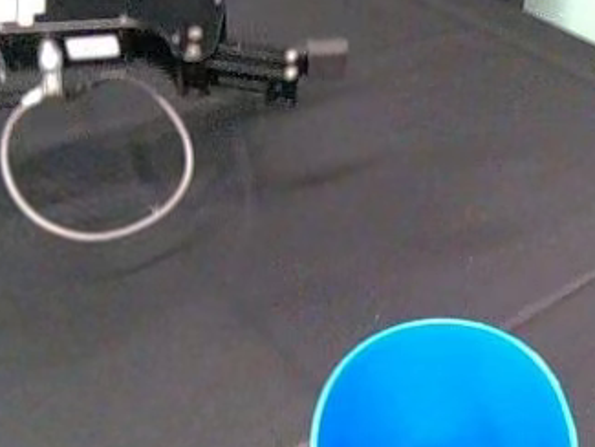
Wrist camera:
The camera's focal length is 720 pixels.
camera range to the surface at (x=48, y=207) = 42.8 cm
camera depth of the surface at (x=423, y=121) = 46.7 cm
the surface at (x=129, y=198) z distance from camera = 42.6 cm
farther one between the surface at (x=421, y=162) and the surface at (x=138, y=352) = the surface at (x=421, y=162)
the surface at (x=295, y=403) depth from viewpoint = 30.1 cm
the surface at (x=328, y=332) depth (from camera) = 33.1 cm
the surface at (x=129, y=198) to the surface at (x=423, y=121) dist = 18.9 cm
